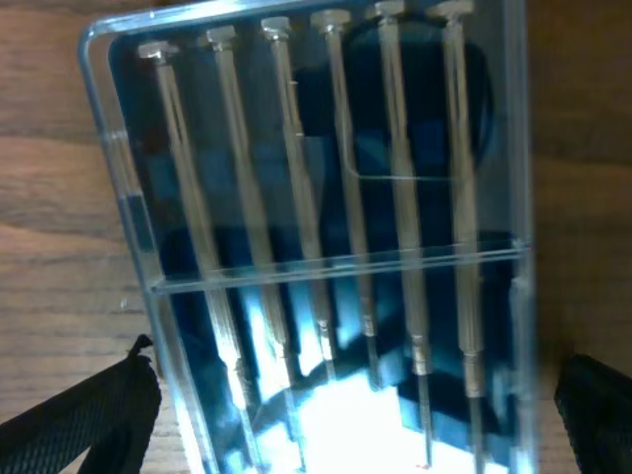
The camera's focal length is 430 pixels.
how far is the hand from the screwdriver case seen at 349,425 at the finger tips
Around 1.1 centimetres, I'd say.

